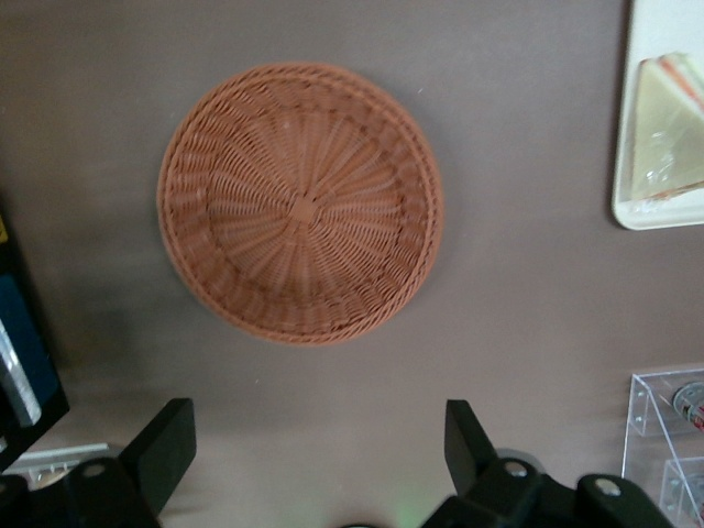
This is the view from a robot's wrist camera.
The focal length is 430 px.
The approach-axis offset between the TCP and the basket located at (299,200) is 13 inches.
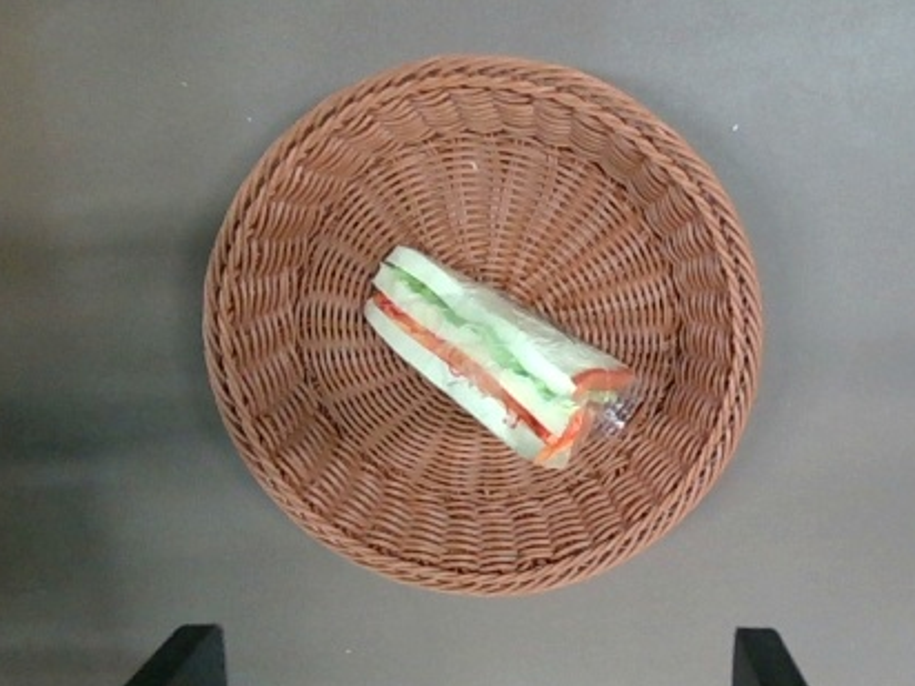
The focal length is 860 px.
The approach-axis offset between the TCP and the basket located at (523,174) is 13 inches.
